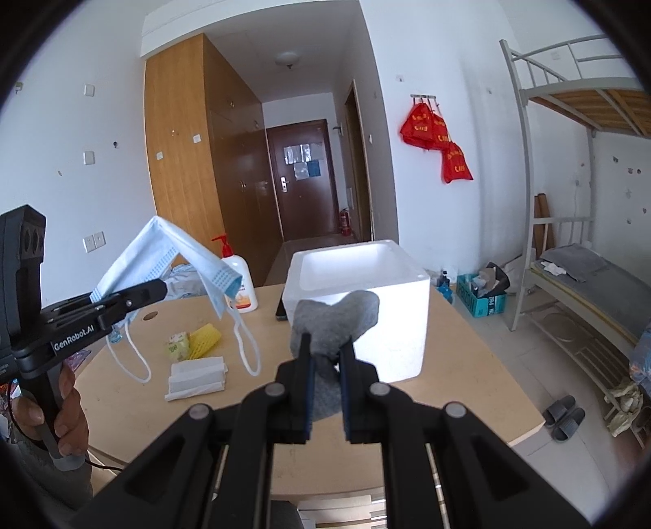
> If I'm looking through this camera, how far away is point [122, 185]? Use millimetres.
Maybe 1206 millimetres.
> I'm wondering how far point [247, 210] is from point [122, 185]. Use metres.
roughly 1.315 metres
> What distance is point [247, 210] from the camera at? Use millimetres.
2369 millimetres, roughly.
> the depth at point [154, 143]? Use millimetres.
1423 millimetres or so.
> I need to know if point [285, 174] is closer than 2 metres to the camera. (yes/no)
no
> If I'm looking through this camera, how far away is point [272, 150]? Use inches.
Looks like 147.7 inches.
